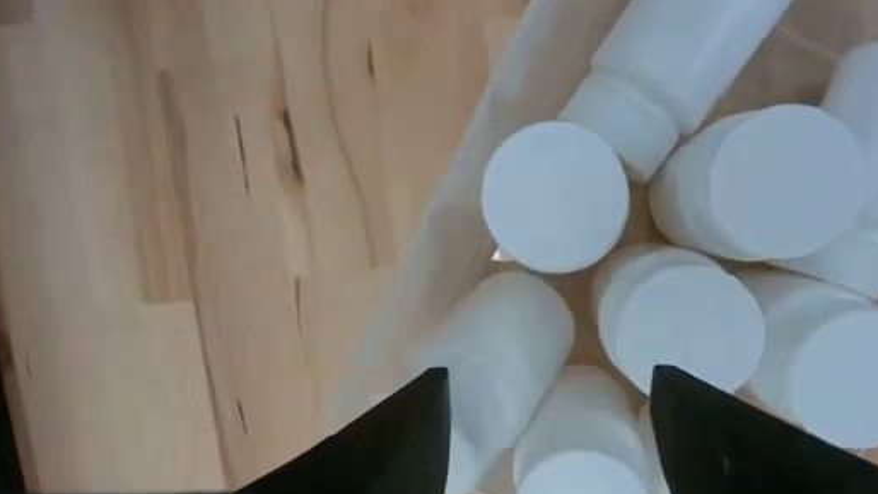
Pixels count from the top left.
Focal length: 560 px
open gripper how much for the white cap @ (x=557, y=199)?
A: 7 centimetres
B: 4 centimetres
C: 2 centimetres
B

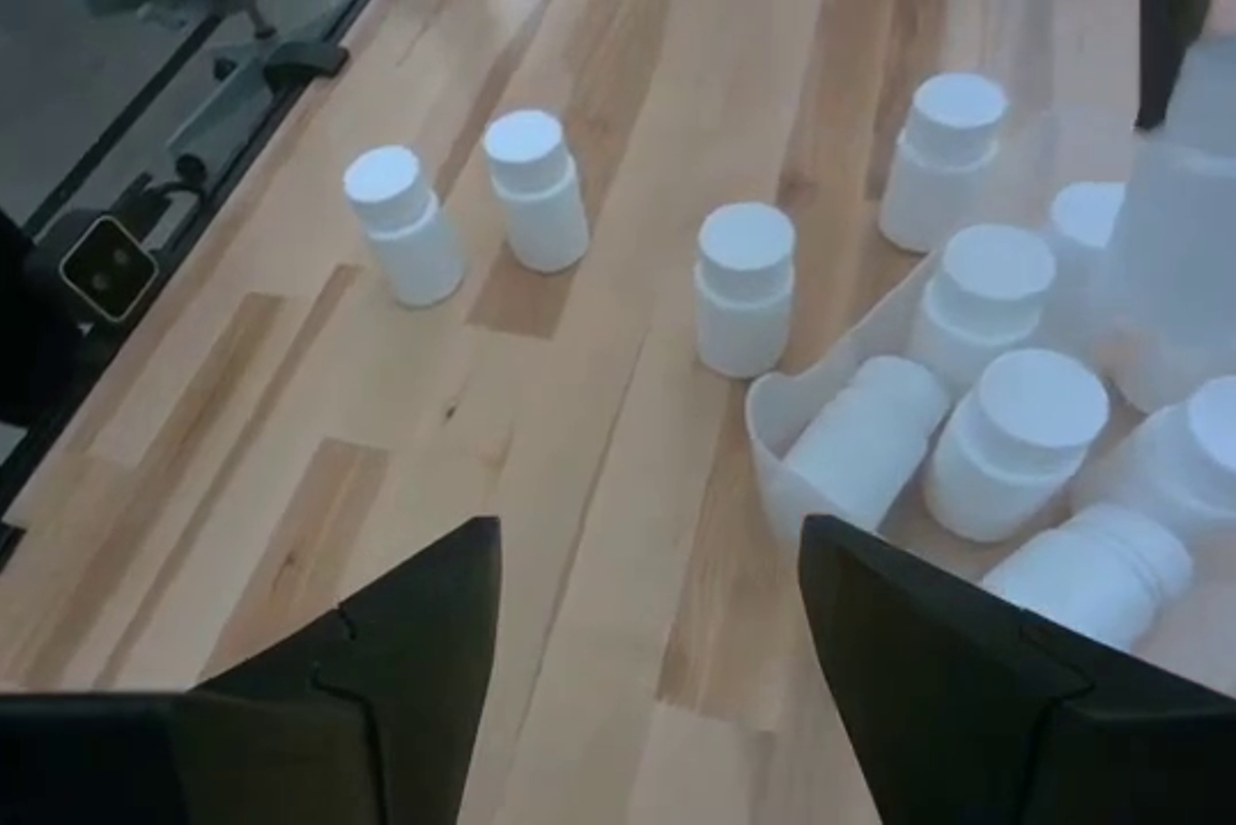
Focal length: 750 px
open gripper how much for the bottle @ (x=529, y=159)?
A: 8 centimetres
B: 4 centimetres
B

